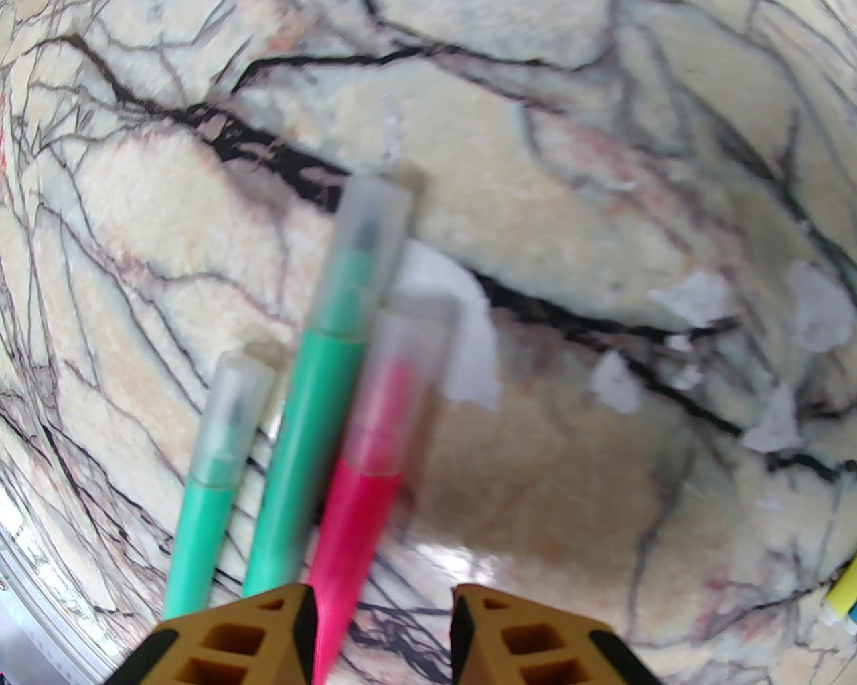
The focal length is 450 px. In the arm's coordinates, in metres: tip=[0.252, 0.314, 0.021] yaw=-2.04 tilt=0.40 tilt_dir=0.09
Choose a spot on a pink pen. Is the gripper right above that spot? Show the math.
Pink pen: pixel (355, 508)
Where the gripper would land: (412, 524)
Gap right in the image ≈ -0.012 m
Gap up in the image ≈ 0.010 m
Image right, in the arm's axes = (cos(yaw), sin(yaw)) = (cos(-2.04), sin(-2.04)) = (-0.452, -0.892)
Image up, in the arm's axes = (-sin(yaw), cos(yaw)) = (0.892, -0.452)
Move = gap right × image right + gap up × image up = -0.012 × (-0.452, -0.892) + 0.010 × (0.892, -0.452) = (0.014, 0.006) m
Target = tip + move = (0.252, 0.314) + (0.014, 0.006) = (0.266, 0.320) m
Distance to move = √(0.014² + 0.006²) = 0.015 m
Lined up (within 0.02 m)? 0.015 < 0.02, so yes
